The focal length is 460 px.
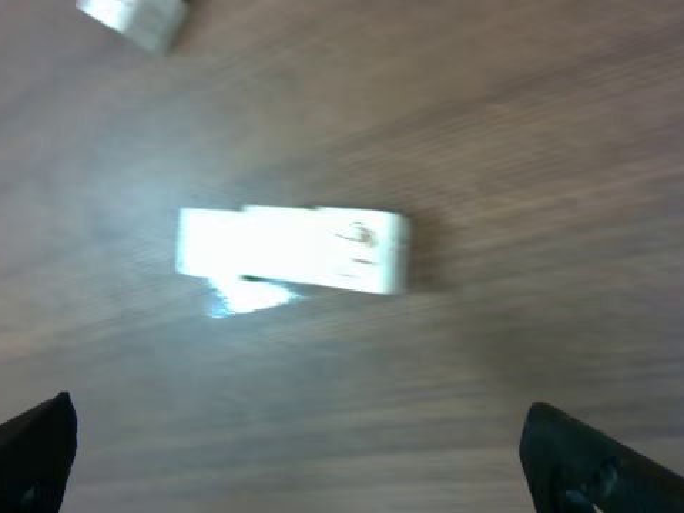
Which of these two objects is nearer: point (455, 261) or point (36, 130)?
point (455, 261)

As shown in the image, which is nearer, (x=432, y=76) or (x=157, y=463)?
(x=432, y=76)

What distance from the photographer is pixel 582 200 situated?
0.598ft

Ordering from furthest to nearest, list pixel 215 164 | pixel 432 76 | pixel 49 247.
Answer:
1. pixel 49 247
2. pixel 215 164
3. pixel 432 76

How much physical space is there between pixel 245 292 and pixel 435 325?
9.1cm

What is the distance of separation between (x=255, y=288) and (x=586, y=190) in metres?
0.146

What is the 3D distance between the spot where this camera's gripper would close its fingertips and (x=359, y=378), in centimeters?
11.6

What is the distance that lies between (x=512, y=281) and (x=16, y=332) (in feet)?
0.949

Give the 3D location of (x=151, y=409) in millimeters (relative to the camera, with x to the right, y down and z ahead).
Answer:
(-103, 83, 241)

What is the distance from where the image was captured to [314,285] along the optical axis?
0.214 metres

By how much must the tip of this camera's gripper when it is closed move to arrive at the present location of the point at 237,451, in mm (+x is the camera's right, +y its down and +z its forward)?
(-43, 62, 131)

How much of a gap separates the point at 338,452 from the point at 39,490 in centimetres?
14.9

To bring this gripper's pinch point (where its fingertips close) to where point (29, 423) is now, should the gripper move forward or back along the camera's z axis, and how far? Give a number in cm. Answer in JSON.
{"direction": "back", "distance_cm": 2.0}

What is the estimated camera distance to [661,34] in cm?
17.6

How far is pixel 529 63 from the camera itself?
0.617 ft

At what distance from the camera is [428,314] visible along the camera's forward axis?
199 millimetres

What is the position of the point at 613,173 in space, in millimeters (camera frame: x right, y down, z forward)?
(100, -31, 179)

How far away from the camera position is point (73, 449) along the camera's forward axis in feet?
0.297

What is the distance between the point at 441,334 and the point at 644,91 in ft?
0.382

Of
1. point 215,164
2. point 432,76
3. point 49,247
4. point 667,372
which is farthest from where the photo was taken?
point 49,247

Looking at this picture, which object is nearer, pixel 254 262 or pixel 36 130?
pixel 254 262

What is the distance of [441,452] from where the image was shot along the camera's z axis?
19.6 centimetres

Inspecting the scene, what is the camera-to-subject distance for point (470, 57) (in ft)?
0.639

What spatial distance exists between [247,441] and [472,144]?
0.172 m

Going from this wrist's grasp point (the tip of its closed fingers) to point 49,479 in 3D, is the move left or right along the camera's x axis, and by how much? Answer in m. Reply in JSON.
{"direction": "left", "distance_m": 0.045}

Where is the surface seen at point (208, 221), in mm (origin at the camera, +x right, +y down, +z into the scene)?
(-58, -15, 196)

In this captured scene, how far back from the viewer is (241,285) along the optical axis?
0.225m
